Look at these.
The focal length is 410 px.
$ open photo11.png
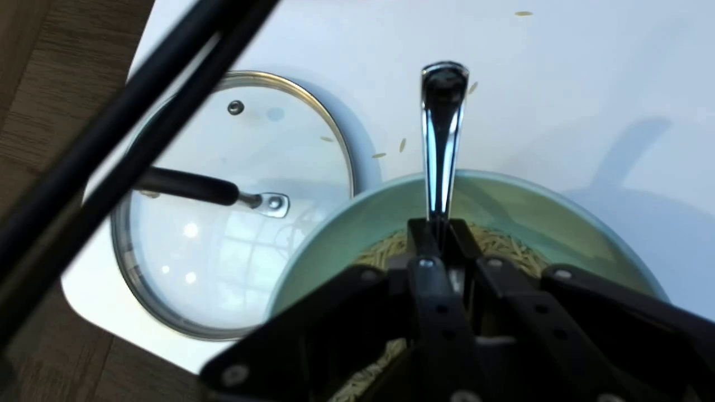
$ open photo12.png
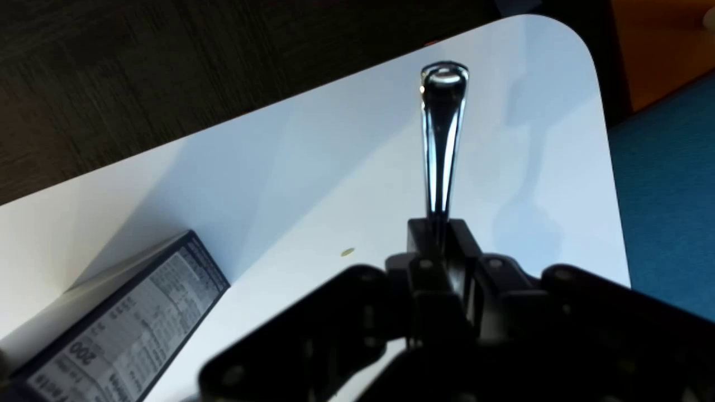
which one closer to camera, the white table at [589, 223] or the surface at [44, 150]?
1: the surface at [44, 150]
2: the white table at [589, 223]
2
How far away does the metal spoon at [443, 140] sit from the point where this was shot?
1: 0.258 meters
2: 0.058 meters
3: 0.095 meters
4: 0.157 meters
4
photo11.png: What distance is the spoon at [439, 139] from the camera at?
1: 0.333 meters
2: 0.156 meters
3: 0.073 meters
2
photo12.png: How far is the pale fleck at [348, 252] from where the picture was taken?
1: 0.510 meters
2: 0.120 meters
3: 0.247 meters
3
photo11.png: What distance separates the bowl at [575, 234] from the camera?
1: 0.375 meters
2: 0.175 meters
2
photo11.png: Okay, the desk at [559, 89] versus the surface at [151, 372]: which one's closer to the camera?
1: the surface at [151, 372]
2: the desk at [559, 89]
2
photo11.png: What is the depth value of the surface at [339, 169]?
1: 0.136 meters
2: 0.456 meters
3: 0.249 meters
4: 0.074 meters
3
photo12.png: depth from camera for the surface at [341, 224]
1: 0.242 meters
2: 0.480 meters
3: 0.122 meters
1
